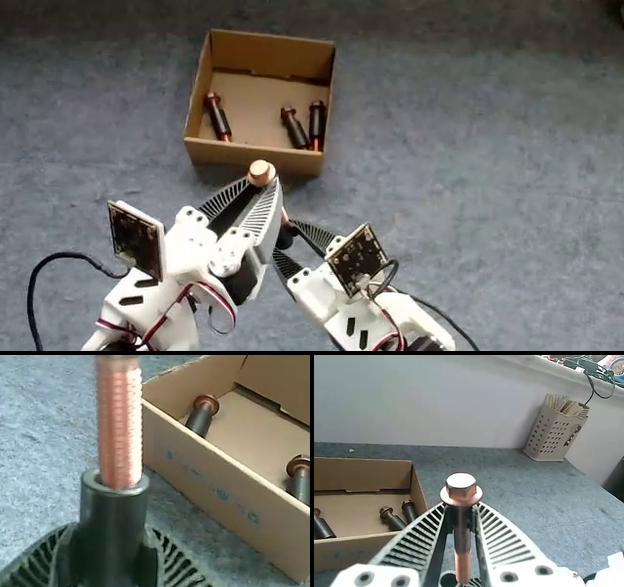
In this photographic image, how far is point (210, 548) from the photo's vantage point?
0.246 meters

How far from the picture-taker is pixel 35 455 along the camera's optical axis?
0.295 meters

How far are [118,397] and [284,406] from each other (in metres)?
0.281

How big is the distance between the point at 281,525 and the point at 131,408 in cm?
15.5

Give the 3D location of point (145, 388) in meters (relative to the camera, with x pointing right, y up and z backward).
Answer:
(-0.006, 0.057, -0.282)

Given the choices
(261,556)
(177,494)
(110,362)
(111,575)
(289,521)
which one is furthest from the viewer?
(177,494)

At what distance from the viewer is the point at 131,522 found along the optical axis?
102mm

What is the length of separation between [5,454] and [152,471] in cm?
10.9

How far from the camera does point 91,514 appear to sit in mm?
101

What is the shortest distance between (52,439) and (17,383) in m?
0.090

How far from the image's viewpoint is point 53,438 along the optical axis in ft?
1.020

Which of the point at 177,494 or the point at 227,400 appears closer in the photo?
the point at 177,494

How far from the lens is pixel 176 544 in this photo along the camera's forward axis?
11.0 cm

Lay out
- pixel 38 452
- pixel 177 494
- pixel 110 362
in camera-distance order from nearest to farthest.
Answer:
pixel 110 362 → pixel 177 494 → pixel 38 452

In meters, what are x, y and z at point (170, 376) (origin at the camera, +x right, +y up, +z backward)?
(0.011, 0.068, -0.295)

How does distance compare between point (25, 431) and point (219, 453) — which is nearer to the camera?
point (219, 453)

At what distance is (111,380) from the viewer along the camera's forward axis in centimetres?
8.5

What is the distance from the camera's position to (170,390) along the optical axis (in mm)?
303

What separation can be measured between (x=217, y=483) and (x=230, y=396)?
0.466ft

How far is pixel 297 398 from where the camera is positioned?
0.332 metres

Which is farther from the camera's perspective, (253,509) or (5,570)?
(253,509)

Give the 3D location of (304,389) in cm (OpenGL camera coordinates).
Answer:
(11.7, 6.4, -32.7)

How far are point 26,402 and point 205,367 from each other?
0.153m
